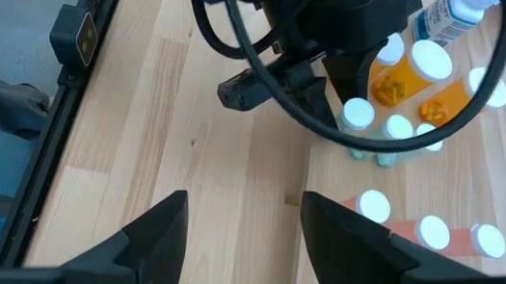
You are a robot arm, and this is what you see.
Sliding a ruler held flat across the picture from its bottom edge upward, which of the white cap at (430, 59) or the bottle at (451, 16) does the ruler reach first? the white cap
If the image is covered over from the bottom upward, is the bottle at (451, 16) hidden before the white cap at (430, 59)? no
